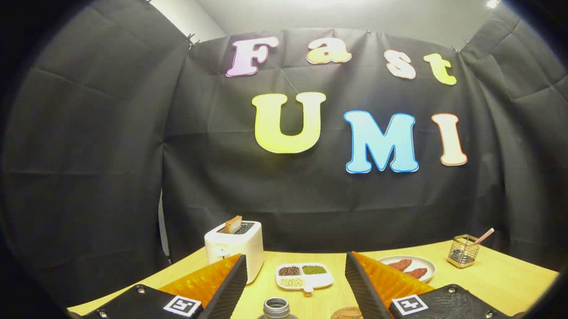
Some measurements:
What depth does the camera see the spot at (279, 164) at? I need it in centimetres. roughly 81.2 cm
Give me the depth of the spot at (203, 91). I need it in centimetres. roughly 92.8 cm
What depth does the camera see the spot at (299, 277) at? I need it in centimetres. roughly 45.9 cm
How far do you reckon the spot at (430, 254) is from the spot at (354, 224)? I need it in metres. roughly 0.341 m
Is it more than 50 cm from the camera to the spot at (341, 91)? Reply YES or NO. YES
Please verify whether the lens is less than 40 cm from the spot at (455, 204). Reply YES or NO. NO
